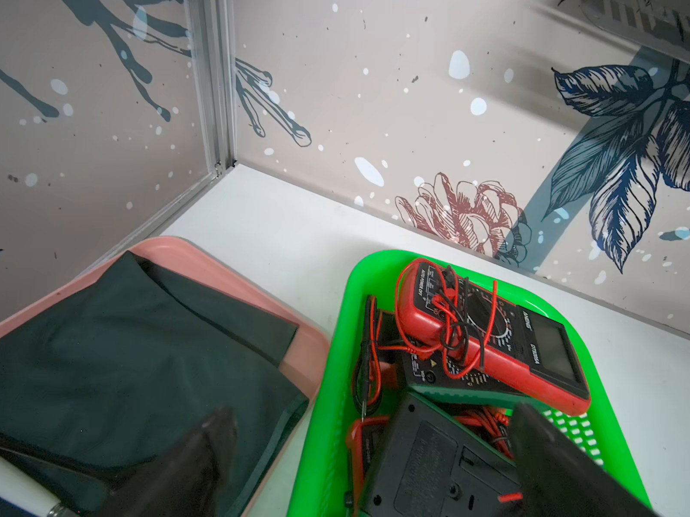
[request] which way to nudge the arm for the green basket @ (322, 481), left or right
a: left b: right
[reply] a: left
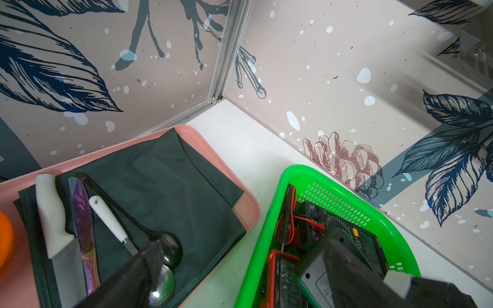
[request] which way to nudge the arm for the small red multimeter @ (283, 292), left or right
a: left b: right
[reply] b: right
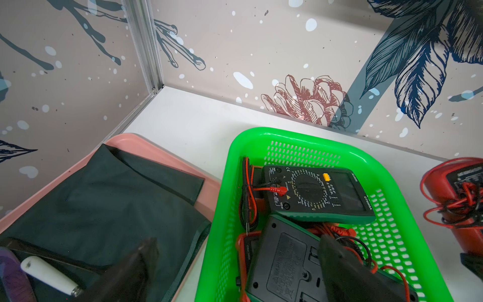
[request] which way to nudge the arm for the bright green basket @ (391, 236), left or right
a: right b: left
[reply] a: right
